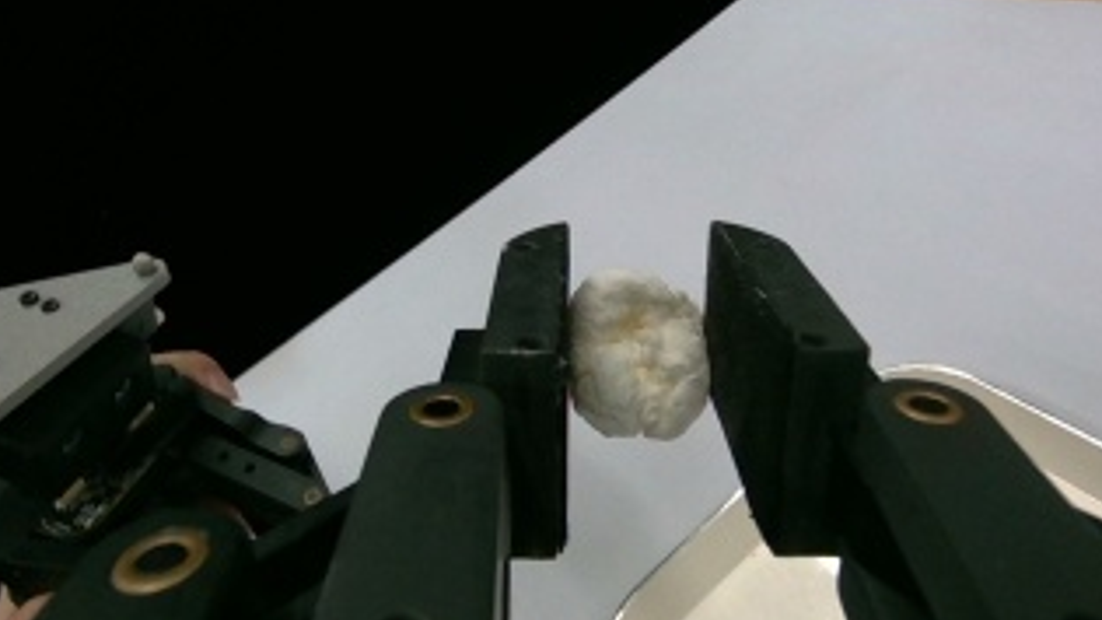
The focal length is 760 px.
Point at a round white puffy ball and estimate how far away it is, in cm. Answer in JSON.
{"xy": [634, 352], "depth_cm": 8.7}
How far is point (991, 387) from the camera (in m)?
0.223
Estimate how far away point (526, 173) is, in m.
0.525
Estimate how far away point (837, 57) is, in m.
0.452
